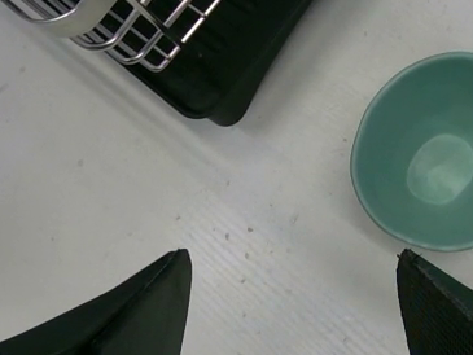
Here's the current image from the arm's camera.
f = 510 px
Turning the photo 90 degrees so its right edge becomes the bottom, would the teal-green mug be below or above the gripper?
below
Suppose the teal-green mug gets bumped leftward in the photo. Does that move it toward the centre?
yes
